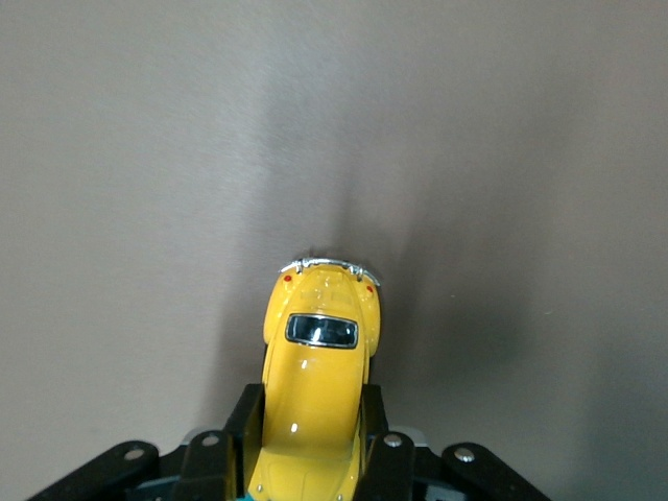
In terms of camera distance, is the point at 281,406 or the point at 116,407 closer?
the point at 281,406

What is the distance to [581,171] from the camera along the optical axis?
0.546ft

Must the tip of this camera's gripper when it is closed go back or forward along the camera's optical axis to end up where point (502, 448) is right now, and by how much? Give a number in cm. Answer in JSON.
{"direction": "forward", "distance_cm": 2.4}

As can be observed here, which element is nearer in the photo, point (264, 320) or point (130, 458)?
point (130, 458)

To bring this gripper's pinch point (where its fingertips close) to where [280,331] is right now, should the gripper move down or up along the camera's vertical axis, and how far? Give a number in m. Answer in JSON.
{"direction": "up", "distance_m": 0.034}

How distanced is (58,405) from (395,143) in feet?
0.62

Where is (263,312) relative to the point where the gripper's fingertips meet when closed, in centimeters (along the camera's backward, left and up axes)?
(-1.1, 2.2, 3.7)

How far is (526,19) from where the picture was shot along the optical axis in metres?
0.16

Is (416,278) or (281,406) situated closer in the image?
(281,406)

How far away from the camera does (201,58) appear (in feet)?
0.52

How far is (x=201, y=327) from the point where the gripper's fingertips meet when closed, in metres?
0.06

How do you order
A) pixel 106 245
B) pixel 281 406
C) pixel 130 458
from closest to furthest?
1. pixel 130 458
2. pixel 281 406
3. pixel 106 245

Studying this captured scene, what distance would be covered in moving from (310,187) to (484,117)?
0.08m

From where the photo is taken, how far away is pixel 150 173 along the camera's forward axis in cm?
16.4

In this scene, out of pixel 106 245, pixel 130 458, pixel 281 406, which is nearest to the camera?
pixel 130 458

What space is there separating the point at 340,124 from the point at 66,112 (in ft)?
0.36

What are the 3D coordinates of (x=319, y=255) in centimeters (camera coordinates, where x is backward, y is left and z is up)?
(-17.1, 0.7, 0.0)

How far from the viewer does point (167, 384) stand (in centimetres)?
18.0

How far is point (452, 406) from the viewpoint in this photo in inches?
7.24

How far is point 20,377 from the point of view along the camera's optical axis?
0.18 metres

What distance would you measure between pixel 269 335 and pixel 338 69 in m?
0.11

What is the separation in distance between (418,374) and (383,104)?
0.381ft

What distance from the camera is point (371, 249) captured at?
0.17 m

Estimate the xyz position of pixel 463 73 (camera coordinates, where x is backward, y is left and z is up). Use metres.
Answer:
(-0.159, -0.050, 0.072)

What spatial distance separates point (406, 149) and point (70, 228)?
143 mm

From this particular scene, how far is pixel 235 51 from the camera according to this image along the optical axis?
0.515 feet

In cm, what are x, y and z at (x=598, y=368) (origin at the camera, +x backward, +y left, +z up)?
(-18.2, -11.8, -5.2)
